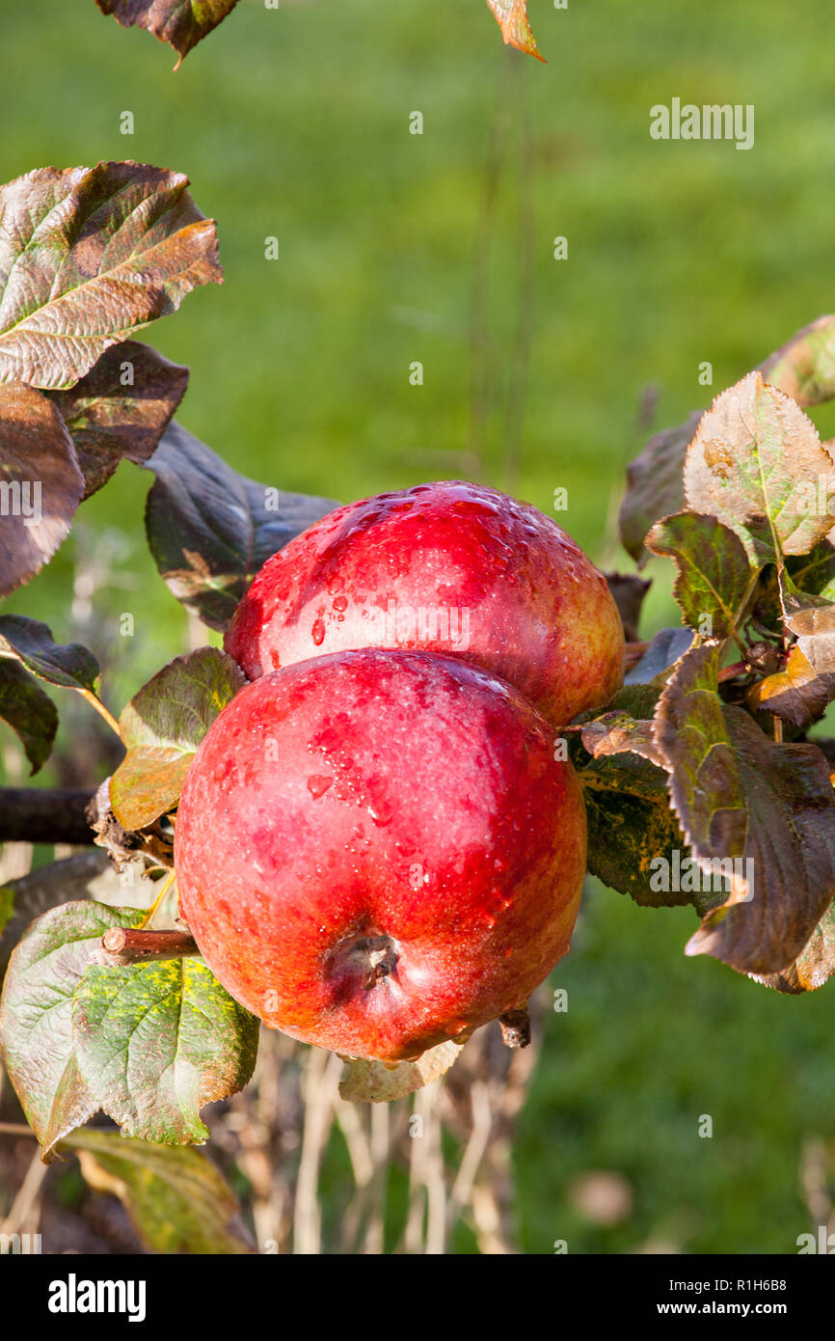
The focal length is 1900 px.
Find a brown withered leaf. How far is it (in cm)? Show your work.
Location: (121, 409)
Edge pixels: (85, 496), (158, 354)
Span in the image = √((158 - 85)² + (496 - 354)²) = 160 px
True span ≈ 3.4 cm
Depth = focal length · true span / span in the image = 1900 · 3.4 / 160 = 40.4 cm
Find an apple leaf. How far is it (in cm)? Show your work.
Location: (215, 526)
Edge pixels: (169, 426), (244, 590)
Span in the image = √((244 - 169)² + (590 - 426)²) = 180 px
True span ≈ 4.1 cm
Depth = focal length · true span / span in the image = 1900 · 4.1 / 180 = 43.3 cm
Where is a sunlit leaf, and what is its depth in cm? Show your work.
Location: (169, 732)
Edge pixels: (120, 822), (215, 648)
Span in the image = √((215 - 120)² + (822 - 648)²) = 198 px
True span ≈ 3.9 cm
Depth = focal length · true span / span in the image = 1900 · 3.9 / 198 = 37.4 cm
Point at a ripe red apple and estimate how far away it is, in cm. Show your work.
Location: (380, 849)
Edge pixels: (178, 821), (580, 881)
Span in the image = √((580 - 178)² + (881 - 821)²) = 406 px
True span ≈ 7.1 cm
Depth = focal length · true span / span in the image = 1900 · 7.1 / 406 = 33.2 cm
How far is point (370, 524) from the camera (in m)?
0.364
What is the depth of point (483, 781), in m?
0.327
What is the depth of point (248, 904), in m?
0.328
